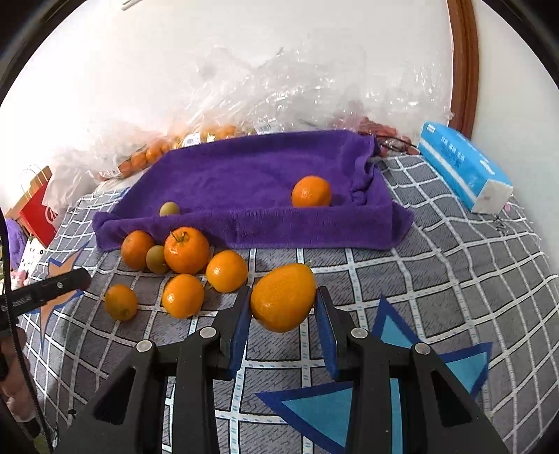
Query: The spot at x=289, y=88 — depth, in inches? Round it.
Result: Its depth is about 12 inches.
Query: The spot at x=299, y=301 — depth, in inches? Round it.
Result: Its depth is about 4 inches.
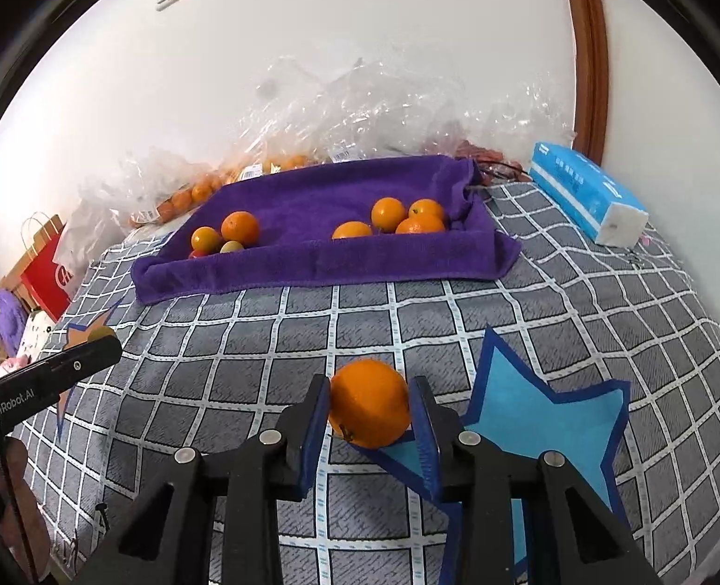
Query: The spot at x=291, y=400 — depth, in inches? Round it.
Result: Its depth is about 6 inches.
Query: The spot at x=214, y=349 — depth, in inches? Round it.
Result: Its depth is about 8 inches.
